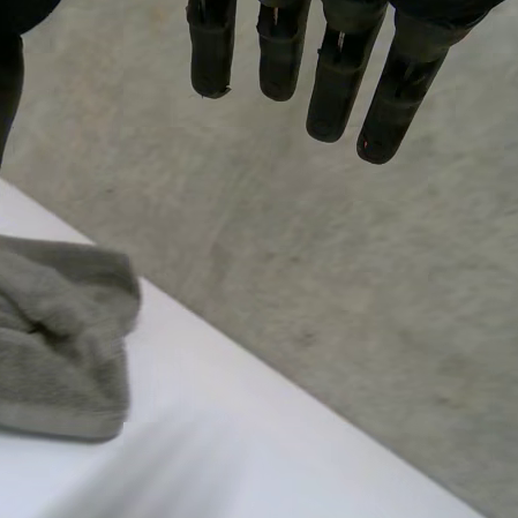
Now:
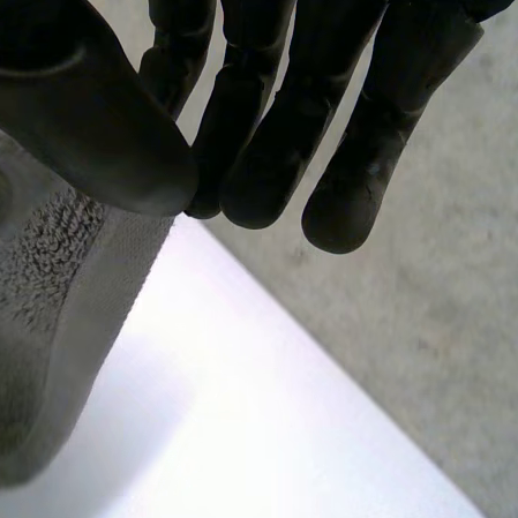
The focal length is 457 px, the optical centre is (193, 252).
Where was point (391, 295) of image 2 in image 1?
[400, 359]
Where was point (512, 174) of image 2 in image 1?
[477, 230]
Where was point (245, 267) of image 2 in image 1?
[257, 357]
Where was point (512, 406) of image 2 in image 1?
out of view
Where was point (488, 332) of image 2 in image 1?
[499, 378]
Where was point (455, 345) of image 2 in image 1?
[472, 396]
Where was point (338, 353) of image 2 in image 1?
[365, 424]
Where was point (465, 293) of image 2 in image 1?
[467, 345]
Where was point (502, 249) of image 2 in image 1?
[488, 298]
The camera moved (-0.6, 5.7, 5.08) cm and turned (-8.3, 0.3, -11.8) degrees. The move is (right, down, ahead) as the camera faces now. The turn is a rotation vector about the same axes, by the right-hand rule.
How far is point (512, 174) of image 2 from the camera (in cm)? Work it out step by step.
In image 1: (477, 230)
Lens distortion: too large to triangulate
Depth by eye ≈ 54.2 cm
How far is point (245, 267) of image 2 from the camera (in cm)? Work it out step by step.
In image 1: (257, 357)
Lens distortion: small
Without the rotation = (257, 357) rotated by (8.3, -0.3, 11.8) degrees = (238, 300)
Parallax in y = 300 − 267 = 33 px
Pixels from centre = 300 − 252 = 48 px
Depth = (focal length × move down − pixels from centre × move ahead) / parallax = (457 × 5.7 − 48 × 5.08) / 33 = (2604.9 − 243.84) / 33 = 2361.06 / 33 = 71.5 cm
